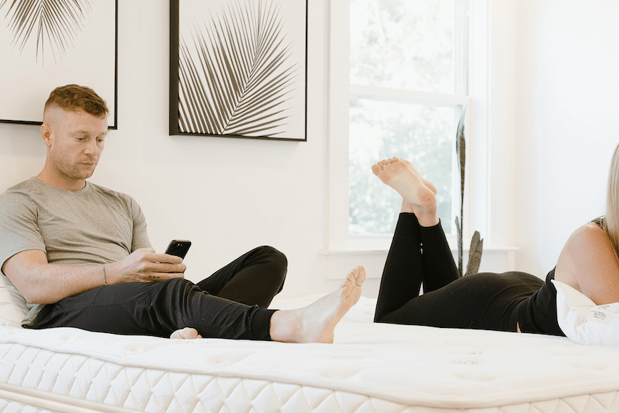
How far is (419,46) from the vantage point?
14.3 ft

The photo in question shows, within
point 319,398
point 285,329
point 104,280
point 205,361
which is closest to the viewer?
point 319,398

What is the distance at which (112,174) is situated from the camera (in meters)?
3.23

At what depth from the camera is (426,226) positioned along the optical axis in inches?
125

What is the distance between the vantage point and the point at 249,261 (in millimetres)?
2792

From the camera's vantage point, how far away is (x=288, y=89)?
3712 mm

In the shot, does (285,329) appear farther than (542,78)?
No

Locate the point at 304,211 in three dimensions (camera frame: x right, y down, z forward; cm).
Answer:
(-2, 2, 378)

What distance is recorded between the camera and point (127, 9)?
130 inches

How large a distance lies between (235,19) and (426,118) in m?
1.19

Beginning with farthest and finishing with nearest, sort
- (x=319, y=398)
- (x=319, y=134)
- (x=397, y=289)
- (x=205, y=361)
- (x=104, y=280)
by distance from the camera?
(x=319, y=134) > (x=397, y=289) > (x=104, y=280) > (x=205, y=361) > (x=319, y=398)

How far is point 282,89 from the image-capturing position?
3.69m

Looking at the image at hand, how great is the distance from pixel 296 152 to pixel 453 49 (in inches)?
46.8

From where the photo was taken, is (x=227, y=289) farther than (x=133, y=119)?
No

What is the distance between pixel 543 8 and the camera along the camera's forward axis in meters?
4.42

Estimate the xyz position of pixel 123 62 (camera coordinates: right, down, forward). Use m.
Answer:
(-0.65, -0.51, 3.29)

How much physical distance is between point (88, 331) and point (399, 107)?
2370 millimetres

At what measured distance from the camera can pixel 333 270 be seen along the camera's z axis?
12.6 feet

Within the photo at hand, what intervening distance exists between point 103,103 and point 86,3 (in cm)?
43

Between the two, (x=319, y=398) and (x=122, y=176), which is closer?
(x=319, y=398)

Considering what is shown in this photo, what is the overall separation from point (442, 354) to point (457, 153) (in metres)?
2.62

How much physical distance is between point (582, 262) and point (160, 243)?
1.66 metres

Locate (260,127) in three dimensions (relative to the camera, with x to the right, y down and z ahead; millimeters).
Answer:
(-191, -309, 3618)
